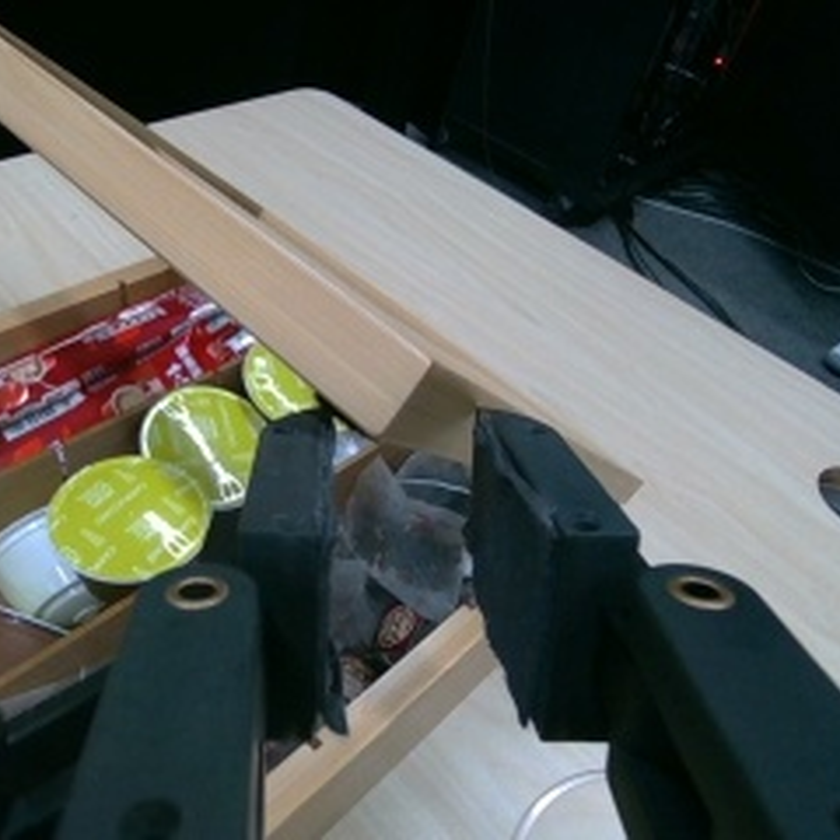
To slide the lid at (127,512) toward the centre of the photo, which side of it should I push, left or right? left
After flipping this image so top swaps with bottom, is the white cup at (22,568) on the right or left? left
